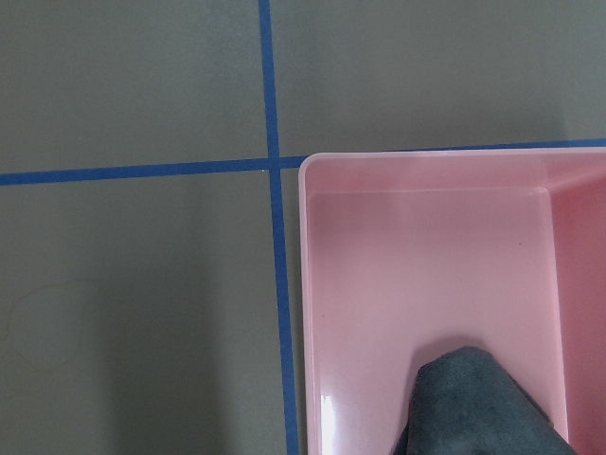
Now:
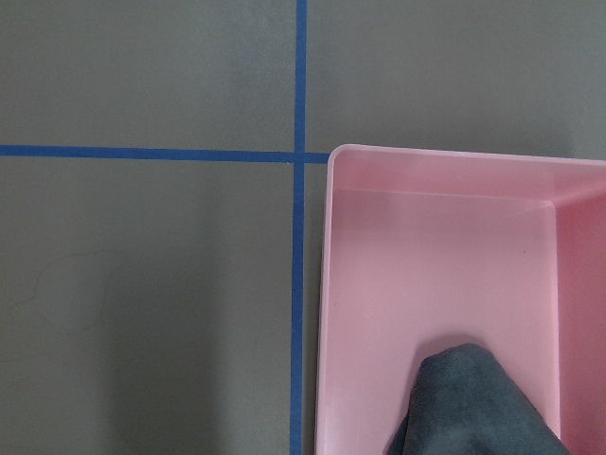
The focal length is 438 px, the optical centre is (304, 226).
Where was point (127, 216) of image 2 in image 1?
[97, 241]
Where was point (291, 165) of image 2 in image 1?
[266, 172]
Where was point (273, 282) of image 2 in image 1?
[256, 297]
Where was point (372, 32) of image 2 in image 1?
[342, 20]
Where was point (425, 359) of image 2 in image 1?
[422, 367]
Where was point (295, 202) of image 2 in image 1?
[274, 211]
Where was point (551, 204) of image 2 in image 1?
[545, 190]
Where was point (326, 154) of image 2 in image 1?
[301, 159]
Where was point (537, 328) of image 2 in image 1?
[538, 323]
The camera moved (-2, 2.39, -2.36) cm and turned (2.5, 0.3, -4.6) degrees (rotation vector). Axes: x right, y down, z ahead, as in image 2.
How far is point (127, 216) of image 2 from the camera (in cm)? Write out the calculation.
Match in image 1: (97, 241)
Lens distortion: small
Corrected for the turn = (97, 241) rotated by (-2.5, -0.3, 4.6) degrees = (93, 243)
Disparity in x = 93 - 127 = -34 px
Pixels from centre = 93 - 304 = -211 px
Depth = (focal length × move right - pixels from centre × move ahead) / disparity = (438 × (-2) - (-211) × (-2.36)) / (-34) = (-876 - 497.96) / (-34) = -1373.96 / (-34) = 40.4 cm
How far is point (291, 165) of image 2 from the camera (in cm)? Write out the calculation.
Match in image 1: (266, 172)
Lens distortion: small
Corrected for the turn = (266, 172) rotated by (-2.5, -0.3, 4.6) degrees = (268, 188)
Disparity in x = 268 - 291 = -23 px
Pixels from centre = 268 - 304 = -36 px
Depth = (focal length × move right - pixels from centre × move ahead) / disparity = (438 × (-2) - (-36) × (-2.36)) / (-23) = (-876 - 84.96) / (-23) = -960.96 / (-23) = 41.8 cm
